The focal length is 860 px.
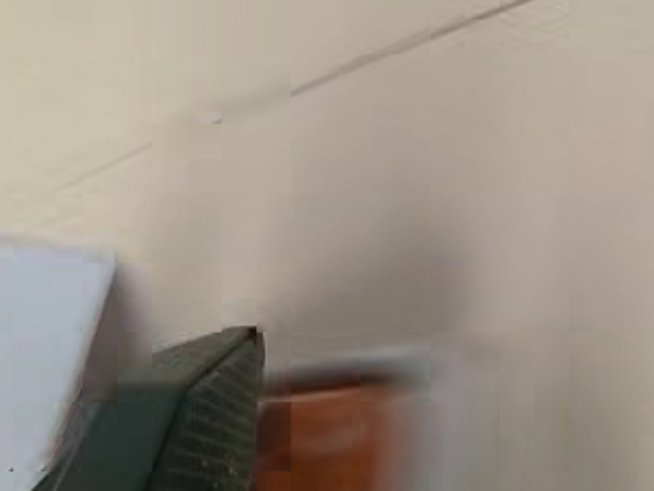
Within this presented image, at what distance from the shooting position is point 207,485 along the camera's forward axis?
7.9 cm

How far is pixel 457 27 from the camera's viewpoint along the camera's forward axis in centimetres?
26.5

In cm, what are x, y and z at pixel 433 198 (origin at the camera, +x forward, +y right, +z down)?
(23.6, 3.0, -1.3)

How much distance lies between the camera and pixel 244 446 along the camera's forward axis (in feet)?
0.304

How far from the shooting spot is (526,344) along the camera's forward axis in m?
0.192

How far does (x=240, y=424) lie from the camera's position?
0.091 m

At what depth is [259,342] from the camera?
0.103 meters

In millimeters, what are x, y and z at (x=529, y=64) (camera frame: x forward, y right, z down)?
(239, 57, -51)

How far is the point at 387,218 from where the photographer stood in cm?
24.3

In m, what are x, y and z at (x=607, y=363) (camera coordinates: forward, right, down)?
(0.176, 0.060, 0.025)

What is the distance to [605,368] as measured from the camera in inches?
6.94

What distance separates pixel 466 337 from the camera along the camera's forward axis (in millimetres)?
205
